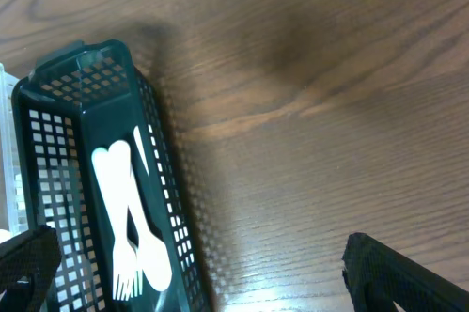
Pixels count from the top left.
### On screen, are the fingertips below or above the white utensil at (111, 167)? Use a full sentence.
In the 2D image, the fingertips are below the white utensil at (111, 167).

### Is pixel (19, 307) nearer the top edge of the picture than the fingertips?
No.

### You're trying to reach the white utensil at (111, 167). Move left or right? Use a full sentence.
Measured against the claw, the white utensil at (111, 167) lies left.

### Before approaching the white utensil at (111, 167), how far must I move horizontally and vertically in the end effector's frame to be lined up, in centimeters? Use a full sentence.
To line the gripper up with the white utensil at (111, 167) in its own frame, it should move 9.5cm to the left and 8.9cm down.

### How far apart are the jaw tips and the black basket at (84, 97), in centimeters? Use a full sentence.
The black basket at (84, 97) sits 27.8cm from the gripper's fingertips.

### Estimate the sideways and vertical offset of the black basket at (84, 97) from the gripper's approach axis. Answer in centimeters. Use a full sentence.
To line the gripper up with the black basket at (84, 97) in its own frame, it should move 12.6cm to the left and 2.2cm down.

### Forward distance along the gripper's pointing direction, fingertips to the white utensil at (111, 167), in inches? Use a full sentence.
The remaining forward travel before the fingers are even with the white utensil at (111, 167) is 8.3in.

